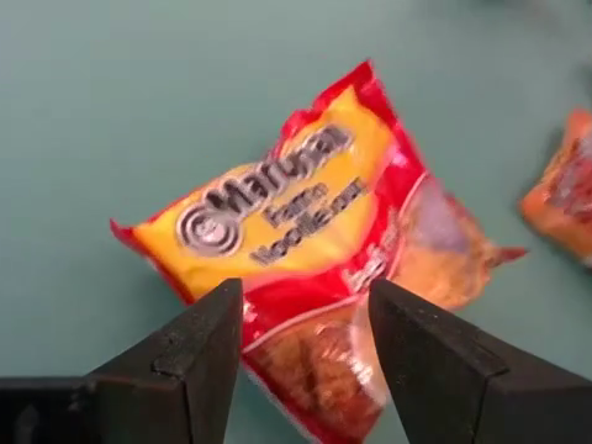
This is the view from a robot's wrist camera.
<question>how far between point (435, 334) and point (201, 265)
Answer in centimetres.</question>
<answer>8.0 centimetres</answer>
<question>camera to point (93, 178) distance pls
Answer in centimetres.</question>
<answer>16.5 centimetres</answer>
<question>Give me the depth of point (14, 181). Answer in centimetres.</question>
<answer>15.1 centimetres</answer>
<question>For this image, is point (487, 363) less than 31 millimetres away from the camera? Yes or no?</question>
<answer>no</answer>
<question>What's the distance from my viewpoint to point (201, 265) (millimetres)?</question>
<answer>131 millimetres</answer>
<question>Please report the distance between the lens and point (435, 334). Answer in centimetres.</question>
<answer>7.4 centimetres</answer>
